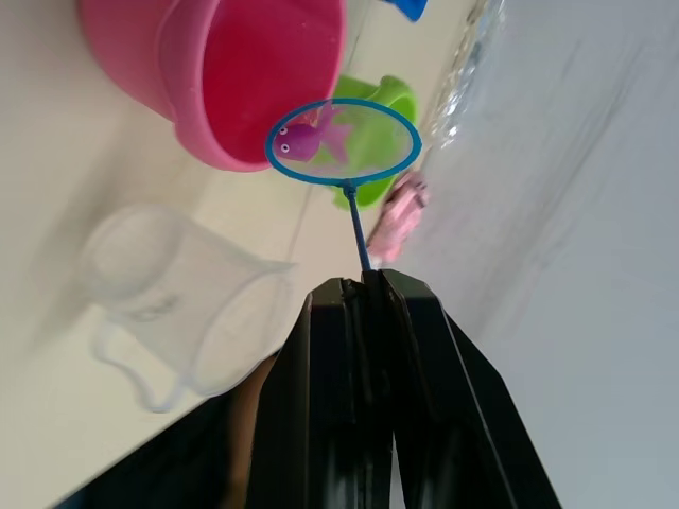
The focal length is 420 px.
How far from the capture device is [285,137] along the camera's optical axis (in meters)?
0.197

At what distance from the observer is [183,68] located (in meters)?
0.165

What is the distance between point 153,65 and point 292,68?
81 mm

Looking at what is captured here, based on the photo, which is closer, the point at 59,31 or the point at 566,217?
the point at 59,31

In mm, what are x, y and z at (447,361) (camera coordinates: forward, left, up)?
(63, -16, -16)

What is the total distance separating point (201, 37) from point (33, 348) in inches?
9.50

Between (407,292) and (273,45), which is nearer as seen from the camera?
(407,292)

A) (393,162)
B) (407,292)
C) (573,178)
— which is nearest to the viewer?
(407,292)

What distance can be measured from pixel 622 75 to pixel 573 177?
17.3 centimetres

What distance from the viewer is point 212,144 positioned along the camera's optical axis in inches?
7.51

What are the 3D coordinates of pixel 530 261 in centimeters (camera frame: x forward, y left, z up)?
(78.4, -36.4, -1.8)

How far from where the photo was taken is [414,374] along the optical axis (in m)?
0.062

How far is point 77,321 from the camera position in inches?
11.59

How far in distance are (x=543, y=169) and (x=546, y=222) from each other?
97 millimetres

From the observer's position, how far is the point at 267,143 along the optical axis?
19.5cm

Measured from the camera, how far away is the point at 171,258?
26.4 cm

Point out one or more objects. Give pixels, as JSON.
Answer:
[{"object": "pink fish", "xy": [301, 140]}]

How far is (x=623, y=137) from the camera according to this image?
684 millimetres
